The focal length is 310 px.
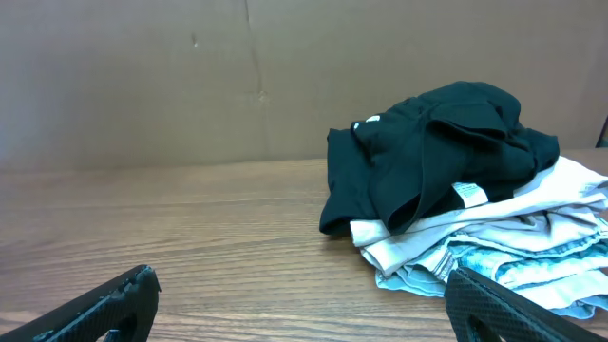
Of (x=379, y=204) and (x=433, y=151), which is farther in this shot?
(x=379, y=204)

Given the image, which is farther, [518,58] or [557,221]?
[518,58]

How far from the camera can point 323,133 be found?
2.042ft

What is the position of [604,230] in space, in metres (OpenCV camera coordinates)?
(0.294, 0.059, 0.297)

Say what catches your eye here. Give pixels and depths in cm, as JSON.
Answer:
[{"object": "brown cardboard wall", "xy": [190, 77], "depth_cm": 57.3}]

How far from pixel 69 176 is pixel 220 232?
452 millimetres

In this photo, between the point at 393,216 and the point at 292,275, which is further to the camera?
the point at 292,275

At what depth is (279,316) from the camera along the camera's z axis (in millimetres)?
302

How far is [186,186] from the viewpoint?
57.0 centimetres

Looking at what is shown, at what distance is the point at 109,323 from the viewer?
7.3 centimetres

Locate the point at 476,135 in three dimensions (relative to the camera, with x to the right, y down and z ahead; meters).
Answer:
(0.165, -0.032, 0.289)

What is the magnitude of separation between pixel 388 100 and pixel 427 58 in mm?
98

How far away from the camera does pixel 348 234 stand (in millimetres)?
408

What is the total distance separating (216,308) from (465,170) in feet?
0.94

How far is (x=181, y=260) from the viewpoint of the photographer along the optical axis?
0.39 m

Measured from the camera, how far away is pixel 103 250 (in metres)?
0.42

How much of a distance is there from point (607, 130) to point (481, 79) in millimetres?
287

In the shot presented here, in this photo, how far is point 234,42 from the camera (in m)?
0.54
